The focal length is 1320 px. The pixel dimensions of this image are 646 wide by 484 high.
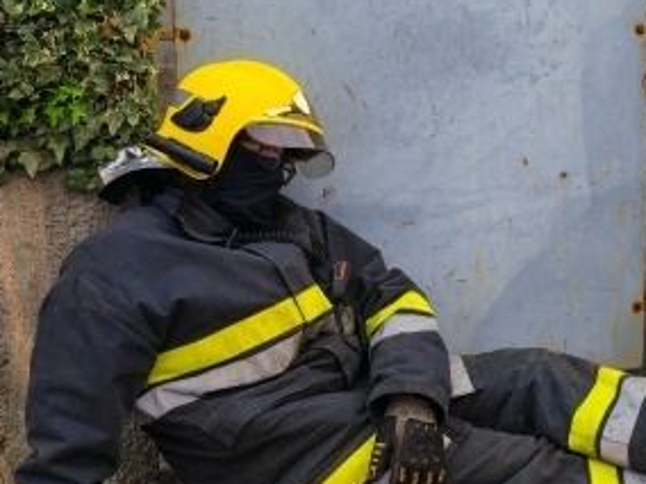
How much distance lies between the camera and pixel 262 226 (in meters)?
3.52

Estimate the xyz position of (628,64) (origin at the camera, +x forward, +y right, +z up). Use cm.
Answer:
(416, 98, 57)

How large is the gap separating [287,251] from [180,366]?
433mm

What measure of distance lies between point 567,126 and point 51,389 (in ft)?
6.28

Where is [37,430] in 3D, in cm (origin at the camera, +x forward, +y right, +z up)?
(304, -64, -42)

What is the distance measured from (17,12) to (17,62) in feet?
0.44

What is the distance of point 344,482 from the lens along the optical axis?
128 inches

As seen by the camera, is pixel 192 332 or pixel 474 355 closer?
pixel 192 332

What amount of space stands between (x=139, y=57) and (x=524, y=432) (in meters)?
1.48

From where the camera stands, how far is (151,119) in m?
3.73

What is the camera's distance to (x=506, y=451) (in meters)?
3.37

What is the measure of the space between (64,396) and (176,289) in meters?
0.37

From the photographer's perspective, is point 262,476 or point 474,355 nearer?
point 262,476

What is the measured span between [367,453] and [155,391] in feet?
1.77

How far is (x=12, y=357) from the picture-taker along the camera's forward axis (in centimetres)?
380

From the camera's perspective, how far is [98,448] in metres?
3.05

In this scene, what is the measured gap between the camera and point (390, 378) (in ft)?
11.0

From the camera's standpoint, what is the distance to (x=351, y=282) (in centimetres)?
371

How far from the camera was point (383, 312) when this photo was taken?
363 cm

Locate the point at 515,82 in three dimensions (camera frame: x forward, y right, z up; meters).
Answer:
(4.12, 0.61, 0.50)
